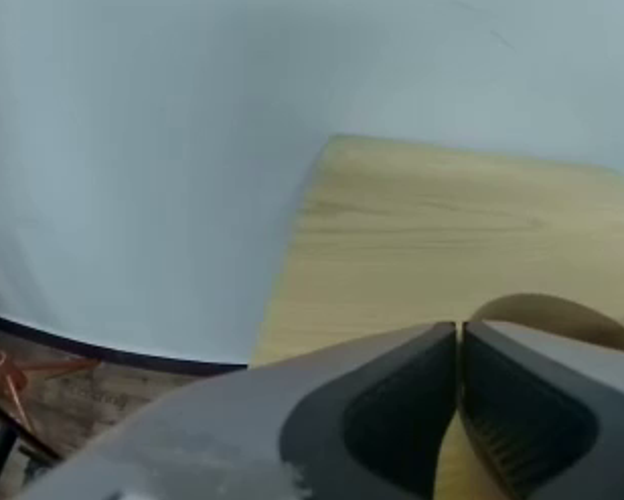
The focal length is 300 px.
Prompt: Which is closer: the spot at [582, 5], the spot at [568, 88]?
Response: spot at [582, 5]

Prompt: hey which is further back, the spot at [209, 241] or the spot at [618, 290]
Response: spot at [209, 241]

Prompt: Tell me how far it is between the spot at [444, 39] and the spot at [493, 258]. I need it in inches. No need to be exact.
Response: 13

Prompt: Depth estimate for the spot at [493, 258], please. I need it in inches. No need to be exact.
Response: 10

